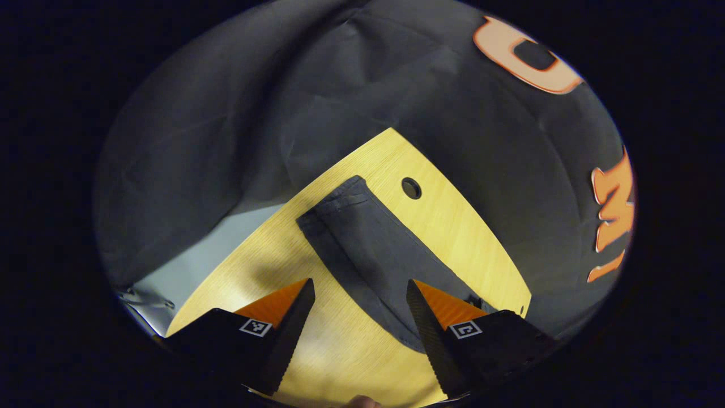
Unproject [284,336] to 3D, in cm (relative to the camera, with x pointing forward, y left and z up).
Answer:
(6.2, 3.9, -7.2)

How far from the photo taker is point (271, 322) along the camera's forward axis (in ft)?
0.220

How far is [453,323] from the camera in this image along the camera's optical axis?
2.62 inches

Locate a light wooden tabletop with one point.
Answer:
(453, 226)

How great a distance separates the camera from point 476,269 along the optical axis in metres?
0.242

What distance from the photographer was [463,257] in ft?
0.784

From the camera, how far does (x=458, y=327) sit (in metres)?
0.059

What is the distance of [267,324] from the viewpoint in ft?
0.198

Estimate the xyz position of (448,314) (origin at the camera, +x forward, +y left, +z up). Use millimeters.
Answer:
(77, -49, -68)

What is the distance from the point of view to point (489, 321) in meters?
0.055

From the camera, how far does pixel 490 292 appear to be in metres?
0.238
